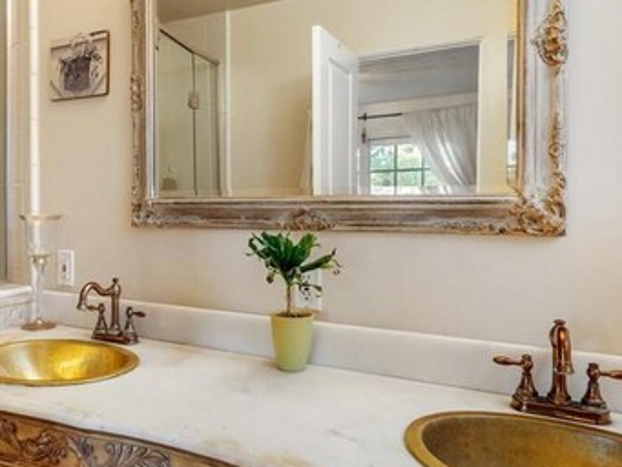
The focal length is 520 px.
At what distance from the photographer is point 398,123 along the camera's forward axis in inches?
48.2

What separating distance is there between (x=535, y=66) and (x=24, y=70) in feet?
5.13

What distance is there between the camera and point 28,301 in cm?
157

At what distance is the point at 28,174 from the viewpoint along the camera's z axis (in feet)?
5.43

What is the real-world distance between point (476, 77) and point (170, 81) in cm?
82

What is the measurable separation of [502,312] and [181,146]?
2.98 ft

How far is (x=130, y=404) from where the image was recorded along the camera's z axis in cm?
97

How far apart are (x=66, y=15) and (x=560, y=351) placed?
1.66m

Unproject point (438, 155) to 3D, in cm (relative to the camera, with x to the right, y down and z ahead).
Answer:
(27, -18, 120)

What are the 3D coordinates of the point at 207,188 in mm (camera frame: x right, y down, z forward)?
(-297, -127, 1420)

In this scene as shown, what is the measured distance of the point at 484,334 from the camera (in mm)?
1191

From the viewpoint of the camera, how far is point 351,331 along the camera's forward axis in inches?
49.9

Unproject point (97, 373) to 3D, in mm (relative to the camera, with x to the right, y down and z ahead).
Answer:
(-568, 369, 1323)

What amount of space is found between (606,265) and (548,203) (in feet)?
0.50

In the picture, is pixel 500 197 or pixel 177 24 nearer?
pixel 500 197

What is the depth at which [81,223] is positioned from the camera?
5.22 ft

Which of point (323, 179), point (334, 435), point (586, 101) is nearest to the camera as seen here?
point (334, 435)

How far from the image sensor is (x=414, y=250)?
1.24 meters

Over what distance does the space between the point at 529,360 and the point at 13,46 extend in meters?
1.82

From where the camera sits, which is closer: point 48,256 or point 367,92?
point 367,92

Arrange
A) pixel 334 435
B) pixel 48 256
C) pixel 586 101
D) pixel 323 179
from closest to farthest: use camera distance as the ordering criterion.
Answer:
pixel 334 435 < pixel 586 101 < pixel 323 179 < pixel 48 256

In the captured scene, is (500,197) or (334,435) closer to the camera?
(334,435)

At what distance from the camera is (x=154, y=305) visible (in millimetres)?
1456
